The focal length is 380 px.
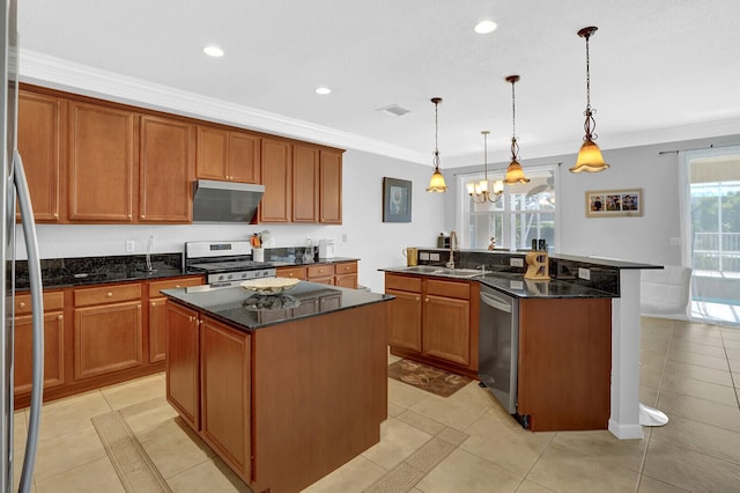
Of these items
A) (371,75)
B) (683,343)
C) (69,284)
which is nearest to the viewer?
(69,284)

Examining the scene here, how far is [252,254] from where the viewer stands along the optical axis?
4.65 meters

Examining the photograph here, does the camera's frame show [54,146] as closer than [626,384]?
No

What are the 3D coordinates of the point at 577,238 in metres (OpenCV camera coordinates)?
(3.33, -0.12, 6.15)

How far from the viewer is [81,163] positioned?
320 centimetres

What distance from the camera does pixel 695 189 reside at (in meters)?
5.21

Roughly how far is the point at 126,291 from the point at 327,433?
2.25 metres

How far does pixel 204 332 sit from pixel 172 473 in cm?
76

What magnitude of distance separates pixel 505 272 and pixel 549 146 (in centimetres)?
366

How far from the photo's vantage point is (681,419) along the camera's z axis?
2.64m

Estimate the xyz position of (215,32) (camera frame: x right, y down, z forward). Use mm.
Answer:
(-1094, -1513, 2717)

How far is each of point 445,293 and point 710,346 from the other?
3211mm

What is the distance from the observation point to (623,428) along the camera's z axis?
2.39 metres

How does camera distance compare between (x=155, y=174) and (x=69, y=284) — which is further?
(x=155, y=174)

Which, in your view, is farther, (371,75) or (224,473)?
(371,75)

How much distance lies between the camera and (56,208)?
3.09 meters

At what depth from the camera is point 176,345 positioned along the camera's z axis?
7.72 ft

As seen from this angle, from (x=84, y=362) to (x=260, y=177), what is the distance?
2428 mm

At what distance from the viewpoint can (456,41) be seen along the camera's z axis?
2.83 meters

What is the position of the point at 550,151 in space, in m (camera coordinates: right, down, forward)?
(2.99, -1.58, 6.34)

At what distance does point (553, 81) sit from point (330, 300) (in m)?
3.06

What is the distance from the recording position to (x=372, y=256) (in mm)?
6191

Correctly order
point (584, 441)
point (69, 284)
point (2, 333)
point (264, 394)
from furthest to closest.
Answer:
point (69, 284) > point (584, 441) > point (264, 394) > point (2, 333)
